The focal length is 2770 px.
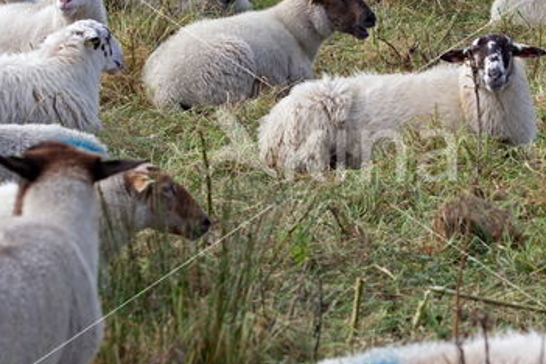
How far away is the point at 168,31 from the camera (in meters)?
16.8

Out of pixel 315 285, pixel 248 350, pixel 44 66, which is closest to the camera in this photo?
pixel 248 350

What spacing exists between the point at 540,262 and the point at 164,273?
2.32 metres

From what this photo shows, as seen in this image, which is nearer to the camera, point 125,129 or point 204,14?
point 125,129

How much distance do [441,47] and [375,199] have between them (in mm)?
5008

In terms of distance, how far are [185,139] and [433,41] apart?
3456mm

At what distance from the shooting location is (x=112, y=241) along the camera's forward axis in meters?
8.31

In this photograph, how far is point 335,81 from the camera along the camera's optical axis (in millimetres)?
13398

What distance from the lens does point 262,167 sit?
1273 cm

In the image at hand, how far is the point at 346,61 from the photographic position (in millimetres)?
16705

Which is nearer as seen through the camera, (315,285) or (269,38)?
(315,285)

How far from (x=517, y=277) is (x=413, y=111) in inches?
130

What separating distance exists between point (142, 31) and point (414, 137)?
13.2 feet

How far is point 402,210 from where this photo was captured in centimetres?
1104

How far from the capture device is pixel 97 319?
268 inches

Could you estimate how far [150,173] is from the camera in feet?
30.5

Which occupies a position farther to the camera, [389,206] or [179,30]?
[179,30]

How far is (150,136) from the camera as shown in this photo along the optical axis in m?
13.7

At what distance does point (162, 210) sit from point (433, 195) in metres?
2.89

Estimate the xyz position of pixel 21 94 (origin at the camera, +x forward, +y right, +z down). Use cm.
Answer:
(1313, -119, -42)

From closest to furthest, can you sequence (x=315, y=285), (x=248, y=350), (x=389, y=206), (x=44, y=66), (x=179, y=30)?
1. (x=248, y=350)
2. (x=315, y=285)
3. (x=389, y=206)
4. (x=44, y=66)
5. (x=179, y=30)

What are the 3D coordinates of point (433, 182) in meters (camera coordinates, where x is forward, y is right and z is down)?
(11.79, 0.68, 0.00)

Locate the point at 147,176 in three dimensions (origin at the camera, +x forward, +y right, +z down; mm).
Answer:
(9152, -416, -18)
